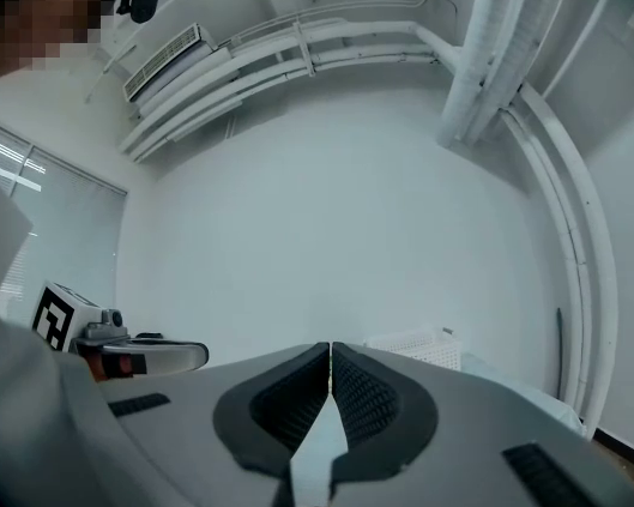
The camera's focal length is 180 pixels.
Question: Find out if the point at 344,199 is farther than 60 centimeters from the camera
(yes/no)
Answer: yes

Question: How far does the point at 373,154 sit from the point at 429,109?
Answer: ~67.3 centimeters

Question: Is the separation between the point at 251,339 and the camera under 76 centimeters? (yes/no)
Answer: no

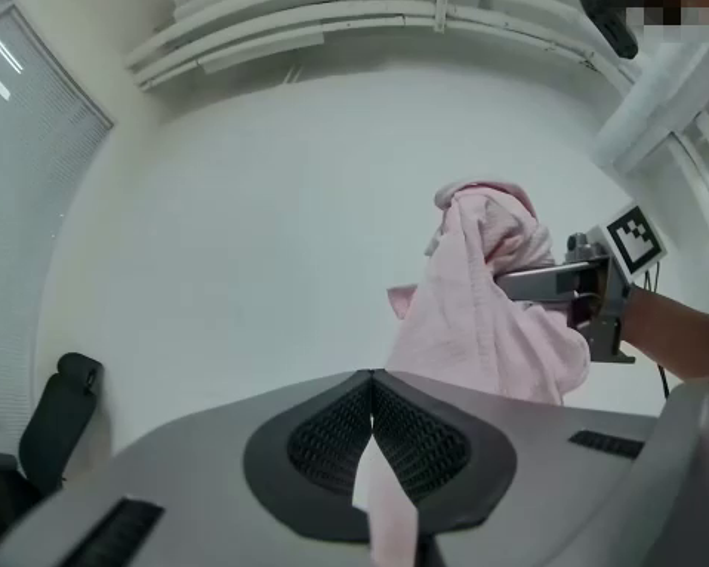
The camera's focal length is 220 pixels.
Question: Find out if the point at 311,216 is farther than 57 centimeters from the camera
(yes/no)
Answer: yes

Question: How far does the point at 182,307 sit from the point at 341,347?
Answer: ~62.2 centimeters

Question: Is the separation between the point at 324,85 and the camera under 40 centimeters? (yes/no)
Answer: no

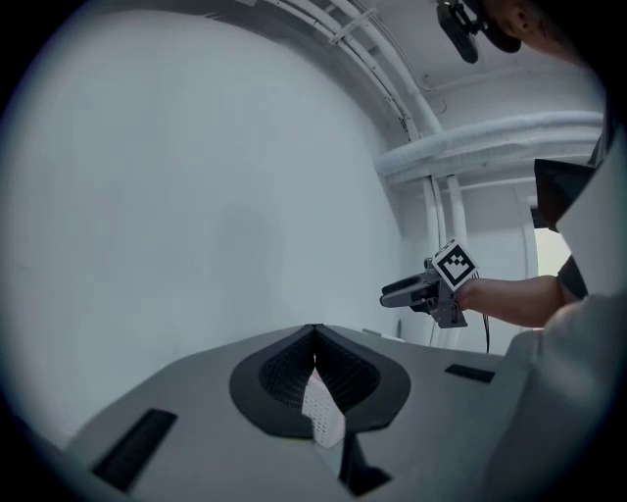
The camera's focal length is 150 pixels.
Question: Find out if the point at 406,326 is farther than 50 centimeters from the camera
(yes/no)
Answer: yes

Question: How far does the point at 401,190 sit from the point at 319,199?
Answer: ~120.8 centimeters

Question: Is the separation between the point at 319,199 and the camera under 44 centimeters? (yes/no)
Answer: no

